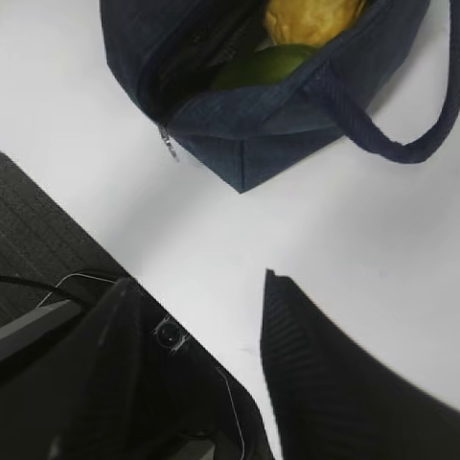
Query: Within the frame, could more equal-width items be lined up side by side to the right of the strap handle @ (325, 90) than to its left?
[a] yes
[b] no
Result: [b] no
Query: Which way does the yellow pear @ (310, 23) travel if it's shoved inward, toward the photo's middle, right or left?
[a] left
[b] right
Result: [a] left
